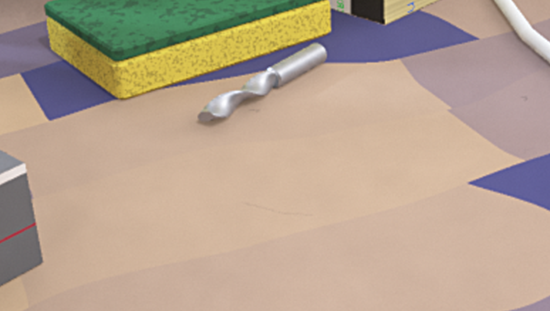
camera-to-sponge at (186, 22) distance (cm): 43.4
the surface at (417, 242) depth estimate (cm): 32.4
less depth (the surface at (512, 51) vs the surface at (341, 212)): surface at (341, 212)
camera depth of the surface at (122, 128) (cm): 40.4
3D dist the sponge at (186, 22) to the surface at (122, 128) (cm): 5.9
